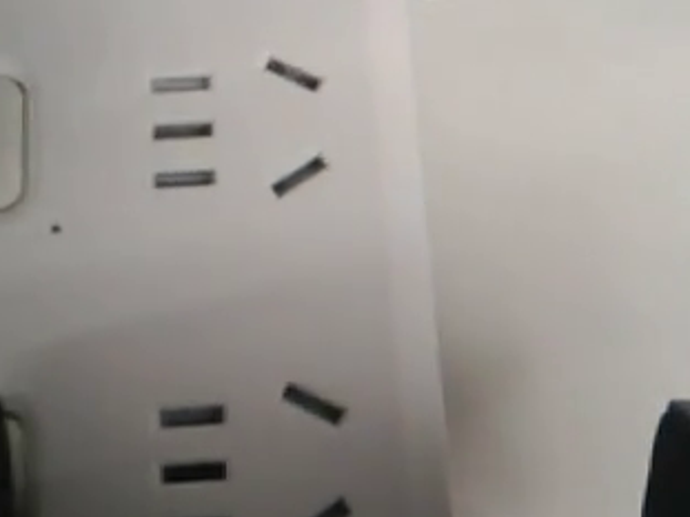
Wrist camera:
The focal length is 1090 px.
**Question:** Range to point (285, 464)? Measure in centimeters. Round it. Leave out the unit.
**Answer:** 12

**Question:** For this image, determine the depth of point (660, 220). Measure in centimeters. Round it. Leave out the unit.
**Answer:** 15

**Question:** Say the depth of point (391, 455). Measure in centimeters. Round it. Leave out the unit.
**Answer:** 12

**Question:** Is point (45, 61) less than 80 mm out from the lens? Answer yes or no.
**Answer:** No

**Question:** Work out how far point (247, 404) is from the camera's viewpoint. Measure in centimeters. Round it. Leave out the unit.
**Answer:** 12

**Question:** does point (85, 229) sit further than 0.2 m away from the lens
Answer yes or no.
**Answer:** No

